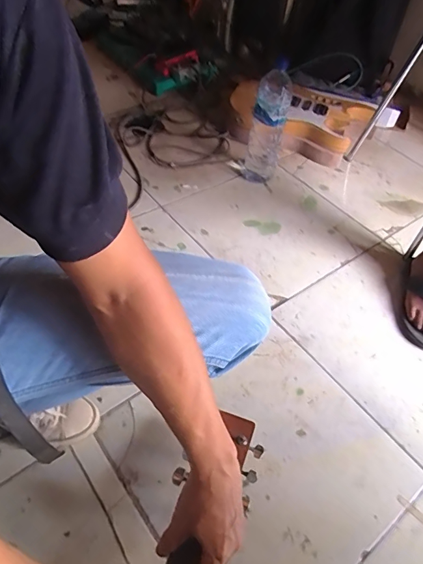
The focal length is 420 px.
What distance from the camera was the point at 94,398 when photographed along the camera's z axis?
0.703 metres

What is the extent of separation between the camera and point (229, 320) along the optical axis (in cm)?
46.2

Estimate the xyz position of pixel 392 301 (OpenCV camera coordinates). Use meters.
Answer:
(0.392, 0.043, 0.901)

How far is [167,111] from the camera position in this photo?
133.8 centimetres

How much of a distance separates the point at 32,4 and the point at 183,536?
49.1cm

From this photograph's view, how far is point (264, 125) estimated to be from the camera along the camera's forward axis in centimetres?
102.9

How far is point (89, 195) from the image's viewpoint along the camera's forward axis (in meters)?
0.297

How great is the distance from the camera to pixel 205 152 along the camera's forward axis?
1.211 meters

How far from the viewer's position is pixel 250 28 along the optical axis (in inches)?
59.96

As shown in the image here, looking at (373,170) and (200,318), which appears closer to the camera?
(200,318)

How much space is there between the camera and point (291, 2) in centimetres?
138.7

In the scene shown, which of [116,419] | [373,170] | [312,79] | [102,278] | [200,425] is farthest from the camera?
[312,79]

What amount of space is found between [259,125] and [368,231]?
1.261 feet

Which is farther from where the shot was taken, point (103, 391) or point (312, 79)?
point (312, 79)

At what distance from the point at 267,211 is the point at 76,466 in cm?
72.9

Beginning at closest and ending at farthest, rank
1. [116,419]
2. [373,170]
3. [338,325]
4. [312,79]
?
[116,419] → [338,325] → [373,170] → [312,79]

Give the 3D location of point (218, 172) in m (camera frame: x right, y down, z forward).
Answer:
(0.021, -0.304, 1.156)

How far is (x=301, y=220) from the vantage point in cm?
105.9

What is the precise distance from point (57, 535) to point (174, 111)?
1.183 m

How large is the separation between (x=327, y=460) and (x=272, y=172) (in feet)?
2.597

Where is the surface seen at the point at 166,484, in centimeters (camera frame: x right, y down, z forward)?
(-6.9, 31.1, 63.7)

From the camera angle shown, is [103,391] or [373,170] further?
[373,170]

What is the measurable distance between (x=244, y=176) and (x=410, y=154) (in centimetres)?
57.2
